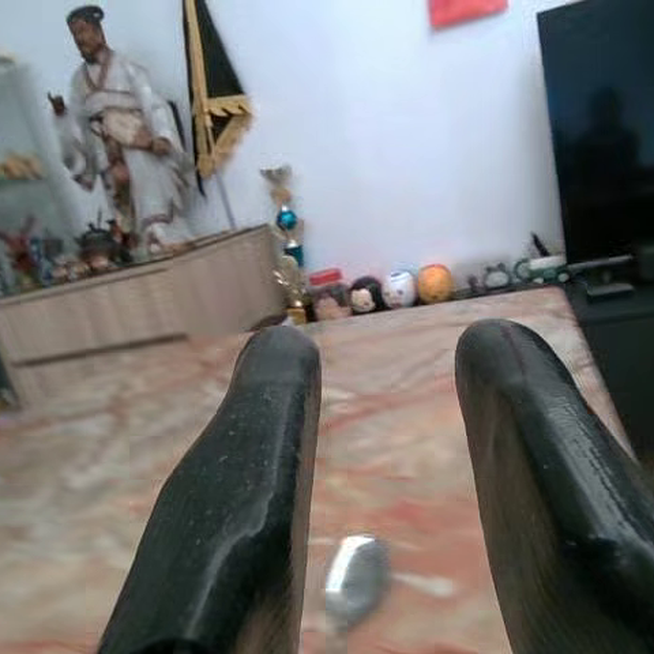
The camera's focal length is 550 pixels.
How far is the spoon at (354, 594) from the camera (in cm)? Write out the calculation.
Actual size ≈ 3.4 cm
Edges: (324, 594), (383, 594)
Size in the image = 383 − 324 = 59 px
Depth = focal length × actual size / size in the image = 550 × 3.4 / 59 = 31.7 cm
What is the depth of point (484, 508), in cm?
9.3
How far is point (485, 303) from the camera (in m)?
0.897
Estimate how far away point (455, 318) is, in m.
0.849
